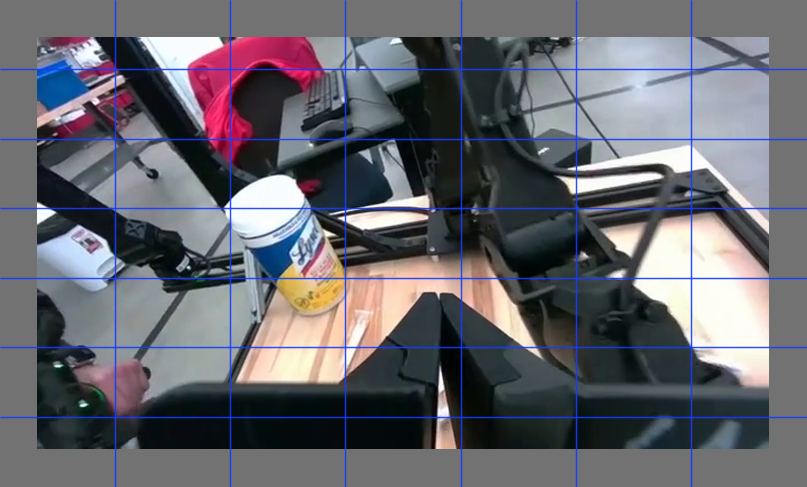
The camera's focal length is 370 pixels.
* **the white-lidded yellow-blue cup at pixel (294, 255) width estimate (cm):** 10.5
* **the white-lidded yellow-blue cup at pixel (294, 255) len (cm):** 22.8
